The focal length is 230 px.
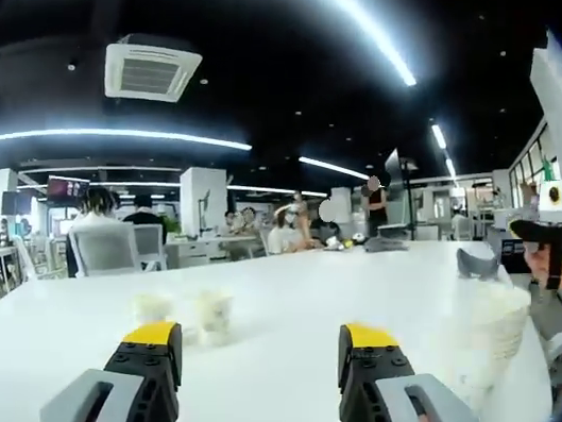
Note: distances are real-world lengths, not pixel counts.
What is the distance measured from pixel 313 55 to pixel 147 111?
8.150 feet

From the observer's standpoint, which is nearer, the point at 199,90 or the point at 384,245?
the point at 384,245

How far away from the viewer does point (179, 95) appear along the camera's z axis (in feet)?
7.030

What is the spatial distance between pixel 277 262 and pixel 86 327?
35.19 inches

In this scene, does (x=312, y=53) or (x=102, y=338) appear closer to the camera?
(x=102, y=338)

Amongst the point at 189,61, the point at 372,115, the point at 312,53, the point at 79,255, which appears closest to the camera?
the point at 79,255

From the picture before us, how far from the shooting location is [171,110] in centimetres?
284.6

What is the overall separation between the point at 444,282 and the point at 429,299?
0.539 ft

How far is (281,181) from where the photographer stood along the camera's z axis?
5.753 meters

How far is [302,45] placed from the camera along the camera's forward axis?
190.3cm

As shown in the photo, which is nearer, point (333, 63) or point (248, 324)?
point (248, 324)

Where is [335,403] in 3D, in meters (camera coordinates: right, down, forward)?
(0.062, 0.199, 0.166)

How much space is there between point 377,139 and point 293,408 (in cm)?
474.1

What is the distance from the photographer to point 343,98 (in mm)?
2890

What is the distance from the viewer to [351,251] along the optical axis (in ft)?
4.325

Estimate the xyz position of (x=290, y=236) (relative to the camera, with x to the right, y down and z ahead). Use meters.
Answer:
(0.080, 0.213, 1.877)

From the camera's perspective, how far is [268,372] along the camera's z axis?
234 mm

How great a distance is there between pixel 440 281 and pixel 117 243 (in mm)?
1589

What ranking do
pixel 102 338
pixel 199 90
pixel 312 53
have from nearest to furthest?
pixel 102 338 → pixel 312 53 → pixel 199 90

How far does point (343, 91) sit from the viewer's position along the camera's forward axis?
2.742m

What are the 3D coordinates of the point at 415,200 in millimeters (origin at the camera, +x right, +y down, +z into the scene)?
(2866, -263, 4155)

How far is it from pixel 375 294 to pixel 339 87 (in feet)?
9.543

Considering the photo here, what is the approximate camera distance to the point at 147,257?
73.05 inches
